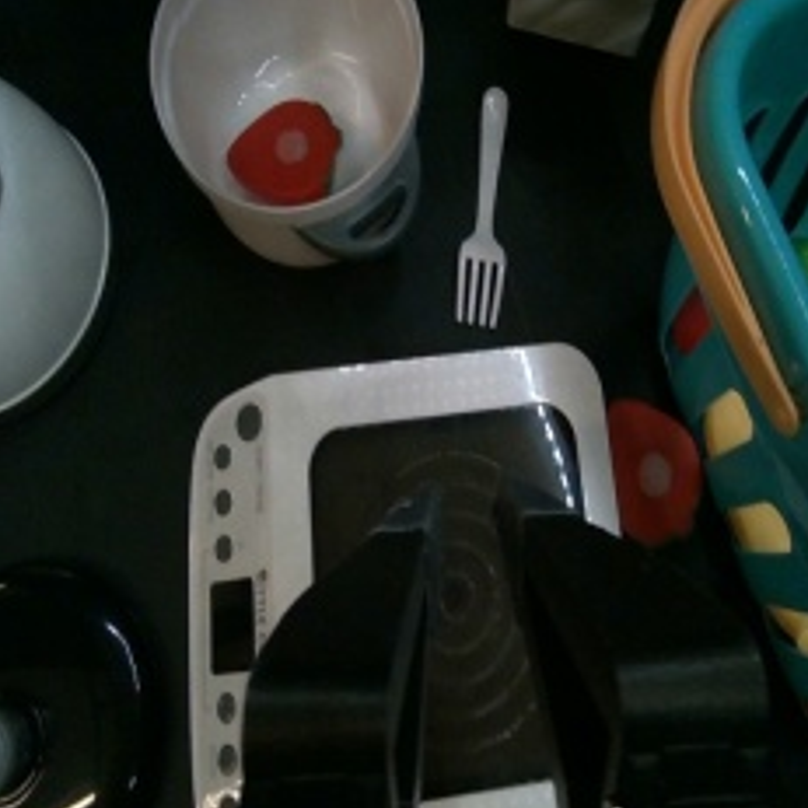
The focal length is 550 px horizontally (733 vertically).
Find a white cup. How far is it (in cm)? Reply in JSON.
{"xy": [211, 64], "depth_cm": 26.5}
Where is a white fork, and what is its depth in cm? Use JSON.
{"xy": [487, 204], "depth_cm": 28.8}
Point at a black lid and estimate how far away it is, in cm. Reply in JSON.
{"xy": [43, 711], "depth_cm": 21.0}
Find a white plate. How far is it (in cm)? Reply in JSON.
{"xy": [22, 260], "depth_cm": 23.1}
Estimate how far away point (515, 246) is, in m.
0.285
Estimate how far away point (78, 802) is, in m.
0.206
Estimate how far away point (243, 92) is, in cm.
28.1
